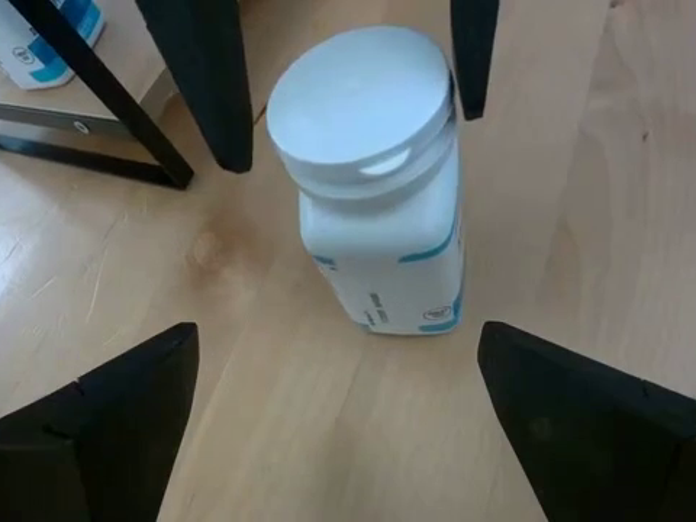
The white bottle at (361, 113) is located 5.2 centimeters from the end effector's fingertips.
